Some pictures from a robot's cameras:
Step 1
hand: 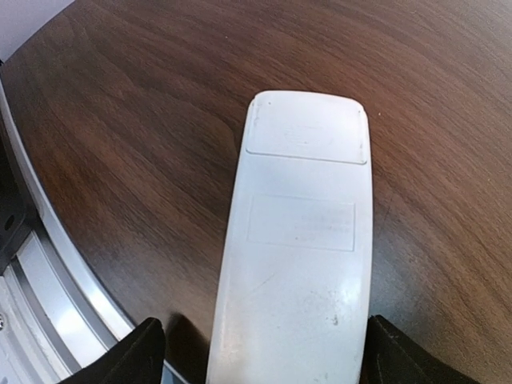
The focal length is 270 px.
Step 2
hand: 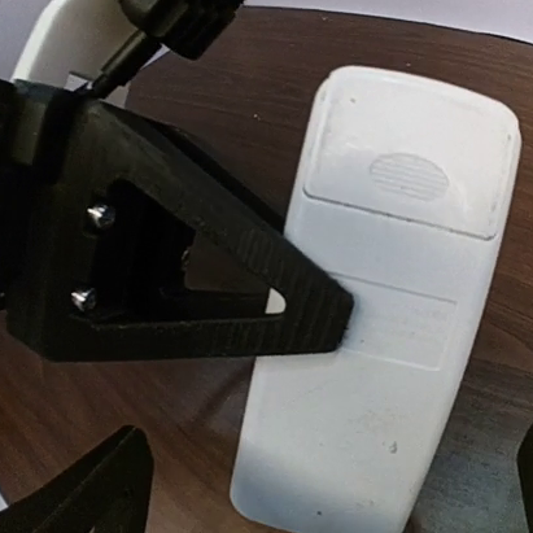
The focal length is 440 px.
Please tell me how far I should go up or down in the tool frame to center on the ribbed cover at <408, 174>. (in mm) 57 up
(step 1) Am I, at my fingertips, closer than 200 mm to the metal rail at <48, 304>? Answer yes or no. Yes
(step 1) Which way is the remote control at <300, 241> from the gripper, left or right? right
